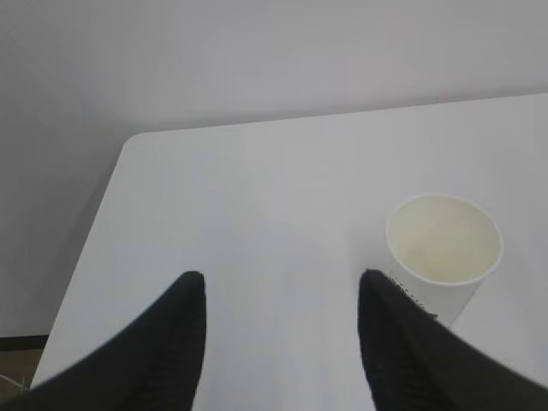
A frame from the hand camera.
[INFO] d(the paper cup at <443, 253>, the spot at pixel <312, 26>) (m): 0.34
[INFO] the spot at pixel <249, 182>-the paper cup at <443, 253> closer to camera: paper cup at <443, 253>
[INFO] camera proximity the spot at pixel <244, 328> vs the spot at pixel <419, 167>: spot at pixel <244, 328>
